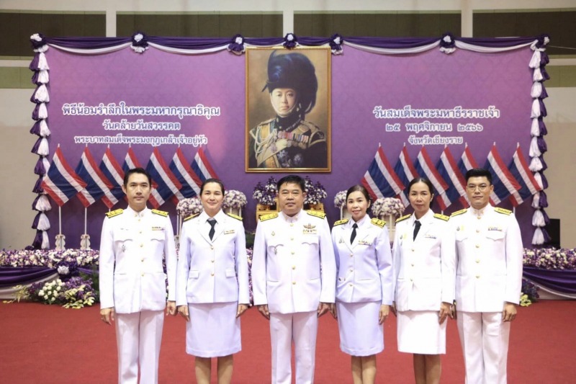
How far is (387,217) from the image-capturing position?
337 inches

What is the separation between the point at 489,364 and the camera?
3182 mm

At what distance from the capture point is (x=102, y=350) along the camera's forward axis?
4.96 meters

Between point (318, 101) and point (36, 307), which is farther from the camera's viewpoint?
point (318, 101)

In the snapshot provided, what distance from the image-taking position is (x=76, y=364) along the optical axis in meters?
4.52

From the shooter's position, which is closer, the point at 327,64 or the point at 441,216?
the point at 441,216

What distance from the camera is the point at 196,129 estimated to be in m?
9.26

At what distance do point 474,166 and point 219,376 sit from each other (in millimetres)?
6815

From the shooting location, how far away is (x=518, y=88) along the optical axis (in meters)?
9.12

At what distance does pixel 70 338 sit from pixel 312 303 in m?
3.21

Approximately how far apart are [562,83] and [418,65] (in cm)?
294

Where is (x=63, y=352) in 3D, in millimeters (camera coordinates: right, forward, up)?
(-2035, 4875, -1457)

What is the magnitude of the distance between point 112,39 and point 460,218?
753 cm

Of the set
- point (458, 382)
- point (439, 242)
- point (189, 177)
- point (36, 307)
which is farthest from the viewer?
point (189, 177)

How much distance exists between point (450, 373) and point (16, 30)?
966 centimetres

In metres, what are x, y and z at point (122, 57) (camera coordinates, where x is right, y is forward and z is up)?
(-2.82, 9.19, 2.30)

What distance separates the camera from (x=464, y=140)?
9188mm

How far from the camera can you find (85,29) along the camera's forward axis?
32.7ft

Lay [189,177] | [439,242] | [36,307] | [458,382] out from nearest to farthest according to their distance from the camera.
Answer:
[439,242] < [458,382] < [36,307] < [189,177]

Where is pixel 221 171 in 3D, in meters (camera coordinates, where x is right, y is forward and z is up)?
(-1.14, 9.23, 0.36)

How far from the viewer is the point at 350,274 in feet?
10.9

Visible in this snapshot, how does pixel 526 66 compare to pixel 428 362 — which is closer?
pixel 428 362

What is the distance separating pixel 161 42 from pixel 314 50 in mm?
2603
